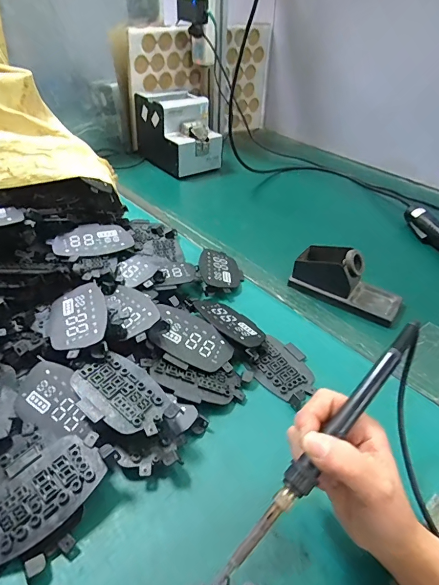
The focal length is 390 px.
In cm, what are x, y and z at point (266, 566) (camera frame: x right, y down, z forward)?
(3.6, 21.0, 30.1)

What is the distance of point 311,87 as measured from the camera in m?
1.096

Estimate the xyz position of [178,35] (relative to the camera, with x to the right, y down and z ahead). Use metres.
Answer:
(-0.096, -0.607, 0.924)

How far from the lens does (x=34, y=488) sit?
318 mm

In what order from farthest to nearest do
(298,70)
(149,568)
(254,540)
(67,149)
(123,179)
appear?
(298,70) > (123,179) > (67,149) > (149,568) > (254,540)

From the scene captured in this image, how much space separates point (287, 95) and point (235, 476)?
110.3 centimetres

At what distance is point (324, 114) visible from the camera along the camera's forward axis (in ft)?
3.618

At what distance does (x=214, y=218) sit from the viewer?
770mm

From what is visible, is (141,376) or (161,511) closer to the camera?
(161,511)

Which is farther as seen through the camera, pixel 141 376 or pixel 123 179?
pixel 123 179

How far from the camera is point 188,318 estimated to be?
0.463m

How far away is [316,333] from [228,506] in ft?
0.812

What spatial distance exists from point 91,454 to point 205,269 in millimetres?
307

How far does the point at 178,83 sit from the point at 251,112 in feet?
0.855

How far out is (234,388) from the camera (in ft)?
1.392

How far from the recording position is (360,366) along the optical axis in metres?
0.462

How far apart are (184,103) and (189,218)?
30.7 cm

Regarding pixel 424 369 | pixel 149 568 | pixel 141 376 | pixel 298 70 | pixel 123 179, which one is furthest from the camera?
pixel 298 70

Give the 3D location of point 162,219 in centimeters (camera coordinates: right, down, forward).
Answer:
(-10.7, -13.8, 73.7)

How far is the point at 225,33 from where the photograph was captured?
95.7cm

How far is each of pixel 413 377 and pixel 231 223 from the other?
43.5cm

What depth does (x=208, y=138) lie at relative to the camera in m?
0.889

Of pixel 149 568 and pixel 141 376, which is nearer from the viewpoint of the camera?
pixel 149 568
